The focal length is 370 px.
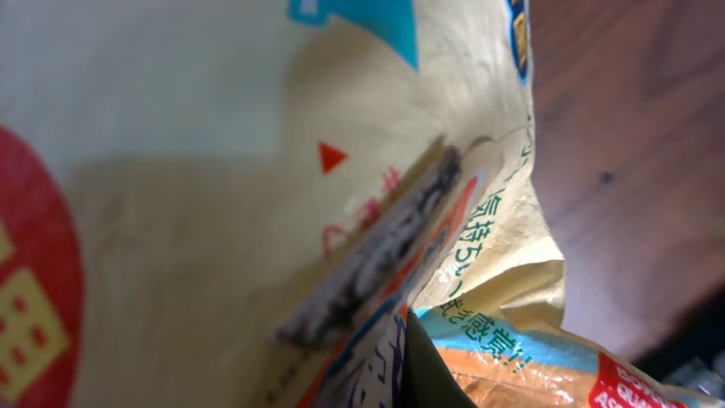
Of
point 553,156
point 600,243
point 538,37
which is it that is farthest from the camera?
point 600,243

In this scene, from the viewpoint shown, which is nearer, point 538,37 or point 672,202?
point 538,37

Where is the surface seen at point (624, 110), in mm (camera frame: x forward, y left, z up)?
(207, -147, 54)

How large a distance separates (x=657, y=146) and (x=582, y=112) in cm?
5.5

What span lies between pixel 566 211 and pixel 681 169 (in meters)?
0.073

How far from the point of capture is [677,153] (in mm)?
218

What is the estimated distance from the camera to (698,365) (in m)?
0.268

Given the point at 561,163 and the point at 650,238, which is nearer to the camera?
the point at 561,163

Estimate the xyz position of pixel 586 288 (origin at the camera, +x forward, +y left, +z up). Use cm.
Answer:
(24.5, -14.8, -5.6)

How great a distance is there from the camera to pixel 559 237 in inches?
9.05

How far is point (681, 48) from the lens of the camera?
19.8cm

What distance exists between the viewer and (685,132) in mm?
214

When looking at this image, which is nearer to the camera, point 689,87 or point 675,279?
point 689,87

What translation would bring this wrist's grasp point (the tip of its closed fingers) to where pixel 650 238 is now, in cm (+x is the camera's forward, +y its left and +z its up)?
(14.1, -18.6, 1.2)

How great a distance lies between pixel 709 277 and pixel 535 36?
8.26 inches

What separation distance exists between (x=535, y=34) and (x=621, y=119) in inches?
2.87

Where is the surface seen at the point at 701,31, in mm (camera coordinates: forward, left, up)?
(196, -181, 93)

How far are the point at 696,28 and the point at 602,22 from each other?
0.175 ft

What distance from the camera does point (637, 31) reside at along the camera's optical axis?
7.62 inches

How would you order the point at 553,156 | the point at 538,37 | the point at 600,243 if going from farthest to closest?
the point at 600,243
the point at 553,156
the point at 538,37

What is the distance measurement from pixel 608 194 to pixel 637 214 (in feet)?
0.086

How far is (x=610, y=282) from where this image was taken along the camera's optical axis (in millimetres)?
245

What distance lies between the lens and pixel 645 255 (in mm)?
240

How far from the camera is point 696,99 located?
0.682ft

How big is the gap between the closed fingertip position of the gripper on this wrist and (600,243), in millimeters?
206
